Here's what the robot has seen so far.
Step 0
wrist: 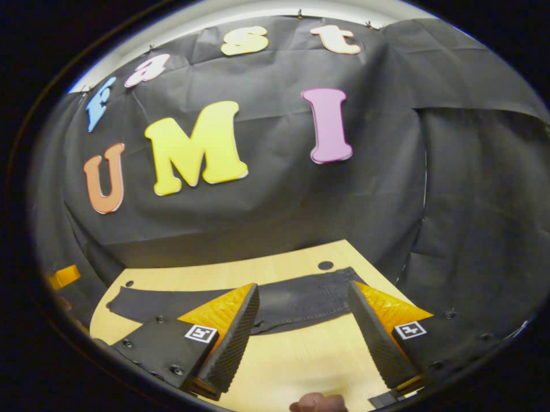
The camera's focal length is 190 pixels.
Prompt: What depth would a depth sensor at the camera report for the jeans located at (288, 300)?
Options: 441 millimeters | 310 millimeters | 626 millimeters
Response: 441 millimeters

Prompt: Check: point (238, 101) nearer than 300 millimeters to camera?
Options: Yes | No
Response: No

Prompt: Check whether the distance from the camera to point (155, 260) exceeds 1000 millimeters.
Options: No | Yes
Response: No

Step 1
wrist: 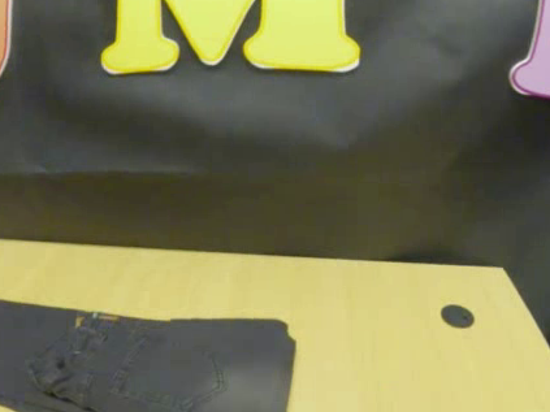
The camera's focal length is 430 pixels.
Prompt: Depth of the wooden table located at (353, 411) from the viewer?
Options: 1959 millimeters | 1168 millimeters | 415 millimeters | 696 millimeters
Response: 415 millimeters

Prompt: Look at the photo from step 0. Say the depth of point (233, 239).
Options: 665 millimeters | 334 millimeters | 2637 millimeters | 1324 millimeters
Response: 665 millimeters

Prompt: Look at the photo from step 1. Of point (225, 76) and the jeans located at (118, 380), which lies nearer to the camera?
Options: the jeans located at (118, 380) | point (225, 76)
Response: the jeans located at (118, 380)

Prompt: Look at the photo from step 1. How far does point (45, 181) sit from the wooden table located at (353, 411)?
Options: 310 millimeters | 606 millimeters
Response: 606 millimeters

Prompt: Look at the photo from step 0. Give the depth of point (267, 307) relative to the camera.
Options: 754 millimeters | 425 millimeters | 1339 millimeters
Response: 425 millimeters

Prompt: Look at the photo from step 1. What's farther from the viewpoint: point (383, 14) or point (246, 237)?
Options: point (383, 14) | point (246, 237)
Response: point (246, 237)

